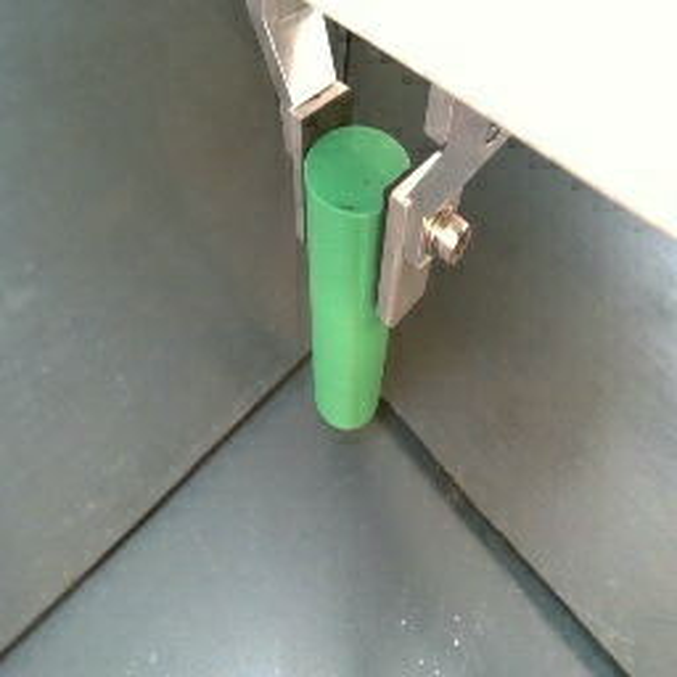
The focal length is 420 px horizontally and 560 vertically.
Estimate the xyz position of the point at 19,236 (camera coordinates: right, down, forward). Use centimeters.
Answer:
(-13.2, -3.3, 17.4)

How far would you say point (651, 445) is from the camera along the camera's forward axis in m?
0.164

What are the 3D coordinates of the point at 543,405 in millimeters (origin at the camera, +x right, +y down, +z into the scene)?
(95, 22, 184)

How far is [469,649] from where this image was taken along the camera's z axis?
182 millimetres

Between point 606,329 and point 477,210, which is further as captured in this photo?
point 477,210

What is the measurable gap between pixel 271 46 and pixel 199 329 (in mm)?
122

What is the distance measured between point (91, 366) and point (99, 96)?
92 mm

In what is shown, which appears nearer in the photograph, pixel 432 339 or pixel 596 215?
pixel 596 215

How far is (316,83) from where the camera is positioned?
5.10 inches

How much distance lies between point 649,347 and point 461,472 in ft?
0.287

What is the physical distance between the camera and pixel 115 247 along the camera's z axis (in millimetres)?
192

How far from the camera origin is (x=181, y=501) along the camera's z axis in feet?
0.703

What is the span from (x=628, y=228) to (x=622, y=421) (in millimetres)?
60

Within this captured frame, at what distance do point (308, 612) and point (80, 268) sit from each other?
157 millimetres

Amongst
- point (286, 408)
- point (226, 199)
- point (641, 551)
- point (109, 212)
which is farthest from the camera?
point (286, 408)

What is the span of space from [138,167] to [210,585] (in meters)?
0.153

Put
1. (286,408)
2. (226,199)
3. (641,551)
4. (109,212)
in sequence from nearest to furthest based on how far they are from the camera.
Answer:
(641,551)
(109,212)
(226,199)
(286,408)

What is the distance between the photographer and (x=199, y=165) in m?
0.209

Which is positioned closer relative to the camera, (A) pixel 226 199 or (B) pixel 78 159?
(B) pixel 78 159

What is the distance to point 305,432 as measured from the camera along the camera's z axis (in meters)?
0.231

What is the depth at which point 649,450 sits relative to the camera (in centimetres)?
16.4

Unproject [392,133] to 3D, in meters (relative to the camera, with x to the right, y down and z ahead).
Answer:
(0.034, -0.086, 0.229)

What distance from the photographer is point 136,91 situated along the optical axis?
19.3 cm
